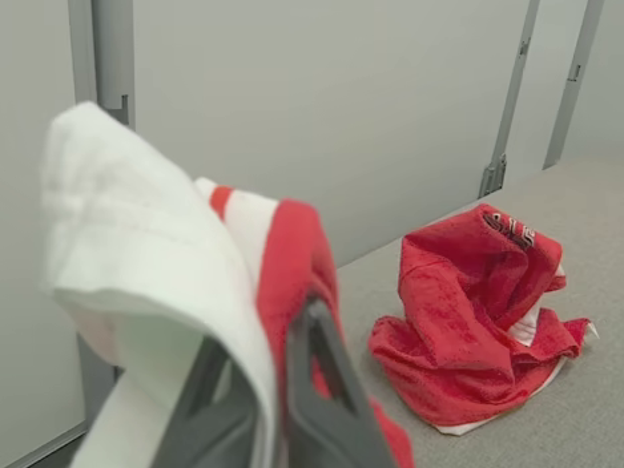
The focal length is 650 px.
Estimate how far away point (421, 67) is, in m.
1.138
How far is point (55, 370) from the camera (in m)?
0.785
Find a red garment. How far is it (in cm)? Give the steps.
Position in the image: (468, 359)
Opposite edges: (375, 355), (566, 279)
Apparent size = √((566 − 375)² + (355 − 279)²) = 206 px
True size ≈ 16.1 cm
Depth = focal length × true size / apparent size = 650 × 16.1 / 206 = 50.8 cm
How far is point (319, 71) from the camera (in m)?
0.939
